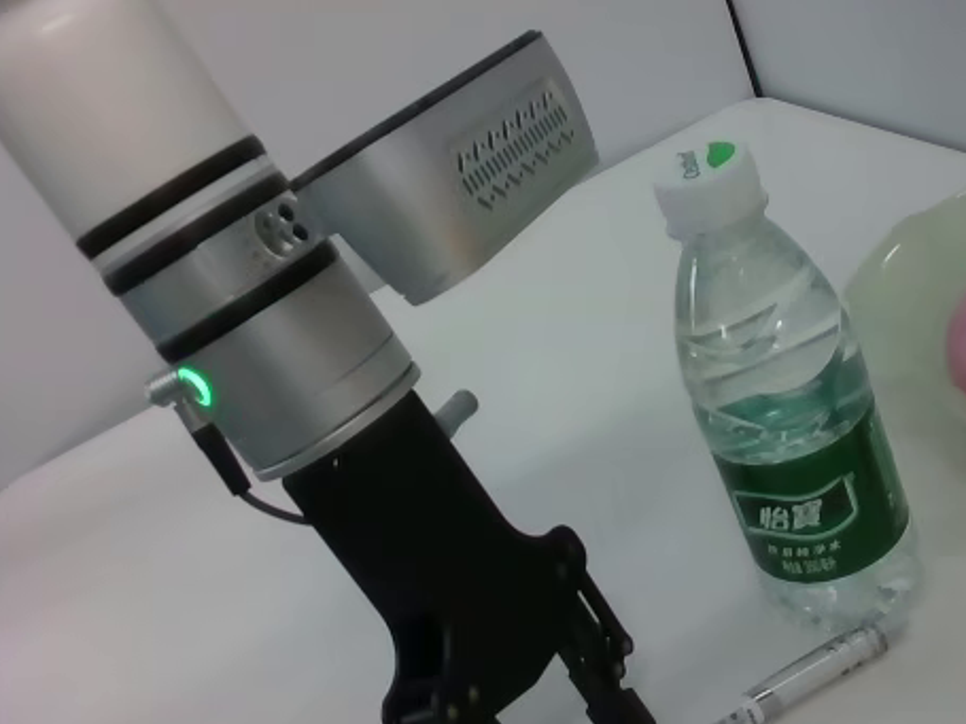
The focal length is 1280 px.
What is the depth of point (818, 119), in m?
0.882
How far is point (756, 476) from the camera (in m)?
0.426
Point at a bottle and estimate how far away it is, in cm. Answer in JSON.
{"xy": [773, 370], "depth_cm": 40.7}
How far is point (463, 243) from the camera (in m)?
0.352
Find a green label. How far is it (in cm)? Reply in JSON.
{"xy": [826, 512], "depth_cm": 43.0}
